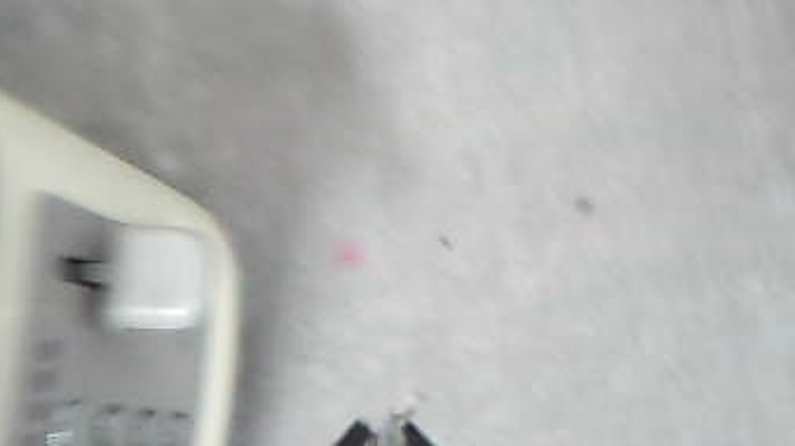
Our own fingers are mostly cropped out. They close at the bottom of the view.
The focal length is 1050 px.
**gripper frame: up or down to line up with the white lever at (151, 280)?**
The gripper should go down.

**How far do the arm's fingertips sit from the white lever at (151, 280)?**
14.8 centimeters in a straight line.

